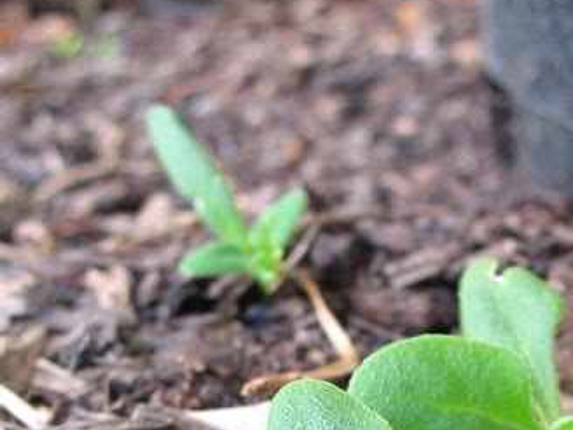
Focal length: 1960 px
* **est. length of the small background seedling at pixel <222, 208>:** 1.5 inches
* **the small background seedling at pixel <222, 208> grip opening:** 1.0 inches
